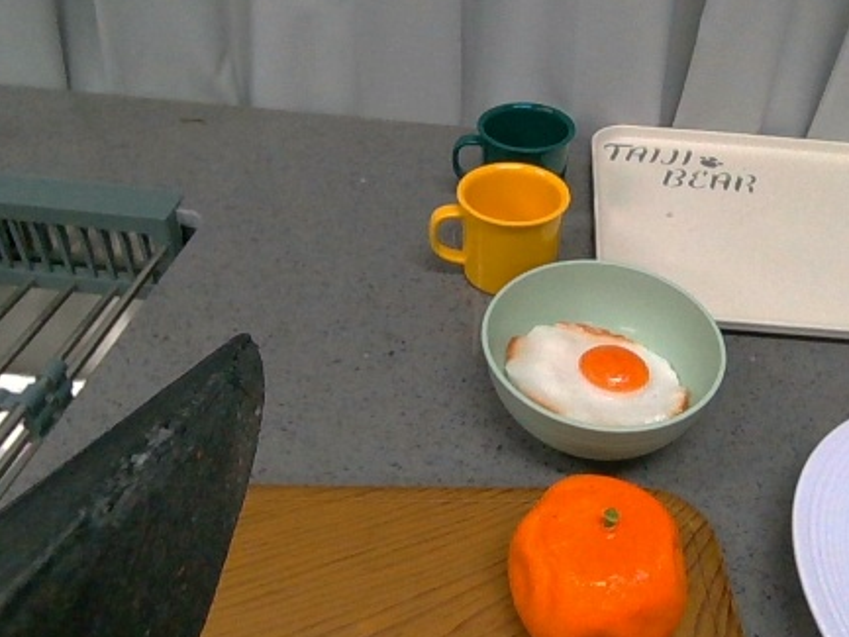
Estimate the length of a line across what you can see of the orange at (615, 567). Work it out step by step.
Real span: about 7.1 cm
Endpoints: (510, 589), (683, 554)
Span in pixels = sqrt((683 - 510)^2 + (589 - 554)^2) = 177 px
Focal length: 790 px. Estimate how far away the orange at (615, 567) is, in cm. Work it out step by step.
Depth = focal length * real span / span in pixels = 790 * 7.1 / 177 = 31.7 cm
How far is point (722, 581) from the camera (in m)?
0.362
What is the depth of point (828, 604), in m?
0.336
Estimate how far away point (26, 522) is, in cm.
6.6
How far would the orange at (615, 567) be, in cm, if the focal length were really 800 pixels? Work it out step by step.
Depth = focal length * real span / span in pixels = 800 * 7.1 / 177 = 32.1 cm
